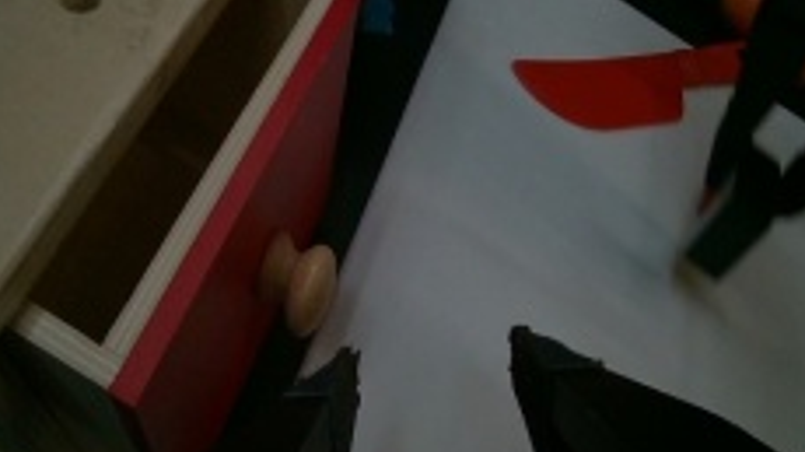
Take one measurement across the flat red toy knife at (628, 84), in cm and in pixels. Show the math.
True span ≈ 4.0 cm
Edge pixels: (626, 58), (632, 128)
Apparent span = √((632 - 626)² + (128 - 58)²) = 70 px
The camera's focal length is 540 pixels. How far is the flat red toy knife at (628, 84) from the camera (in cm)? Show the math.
Distance = focal length × true span / apparent span = 540 × 4.0 / 70 = 30.9 cm
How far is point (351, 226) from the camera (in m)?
0.239
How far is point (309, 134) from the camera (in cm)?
15.8
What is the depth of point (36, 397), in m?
0.130
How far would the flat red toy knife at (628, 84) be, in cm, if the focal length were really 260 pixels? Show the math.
Distance = focal length × true span / apparent span = 260 × 4.0 / 70 = 14.9 cm
